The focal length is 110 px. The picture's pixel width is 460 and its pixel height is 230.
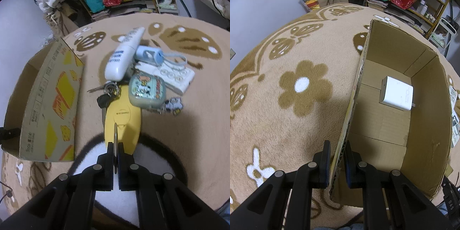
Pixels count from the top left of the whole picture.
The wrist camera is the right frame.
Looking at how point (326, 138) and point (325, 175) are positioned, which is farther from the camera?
point (326, 138)

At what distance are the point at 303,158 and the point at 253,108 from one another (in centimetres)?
15.5

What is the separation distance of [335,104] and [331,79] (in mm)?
53

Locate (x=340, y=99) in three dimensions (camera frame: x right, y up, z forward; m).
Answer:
(-0.007, 0.027, 0.196)

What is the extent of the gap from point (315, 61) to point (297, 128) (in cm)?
14.8

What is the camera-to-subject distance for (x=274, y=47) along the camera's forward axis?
0.746 feet

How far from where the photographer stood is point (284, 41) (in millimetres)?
234

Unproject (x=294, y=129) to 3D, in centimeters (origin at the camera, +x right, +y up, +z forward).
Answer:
(-8.8, -2.5, 17.7)

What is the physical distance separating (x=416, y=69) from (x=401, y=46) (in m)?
0.073

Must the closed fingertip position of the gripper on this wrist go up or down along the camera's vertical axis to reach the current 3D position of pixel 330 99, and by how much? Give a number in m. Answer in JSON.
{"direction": "up", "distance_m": 0.063}

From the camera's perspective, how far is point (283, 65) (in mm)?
206

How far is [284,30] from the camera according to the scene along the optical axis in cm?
25.4

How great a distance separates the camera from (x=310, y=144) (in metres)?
0.174

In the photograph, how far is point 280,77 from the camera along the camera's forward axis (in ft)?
0.647

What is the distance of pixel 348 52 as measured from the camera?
0.734 ft

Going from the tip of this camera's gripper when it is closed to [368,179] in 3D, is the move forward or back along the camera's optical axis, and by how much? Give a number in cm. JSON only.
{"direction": "back", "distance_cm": 6.8}

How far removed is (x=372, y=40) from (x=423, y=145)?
20.4cm

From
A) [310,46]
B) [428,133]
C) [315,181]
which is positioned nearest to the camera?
[315,181]

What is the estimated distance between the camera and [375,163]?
0.180 metres

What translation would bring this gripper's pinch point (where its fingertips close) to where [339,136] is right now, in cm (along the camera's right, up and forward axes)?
(0.1, -0.1, 5.2)

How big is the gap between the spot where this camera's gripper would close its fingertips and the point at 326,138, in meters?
0.053

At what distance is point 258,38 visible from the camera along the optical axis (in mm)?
243

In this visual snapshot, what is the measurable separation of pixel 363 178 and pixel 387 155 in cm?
14.0

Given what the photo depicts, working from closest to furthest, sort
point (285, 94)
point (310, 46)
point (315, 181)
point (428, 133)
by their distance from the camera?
point (315, 181)
point (428, 133)
point (285, 94)
point (310, 46)

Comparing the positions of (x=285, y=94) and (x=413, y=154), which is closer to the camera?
(x=413, y=154)

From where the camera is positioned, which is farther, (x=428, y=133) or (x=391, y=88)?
(x=391, y=88)

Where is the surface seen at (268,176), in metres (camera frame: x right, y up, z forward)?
(-0.150, -0.124, 0.150)
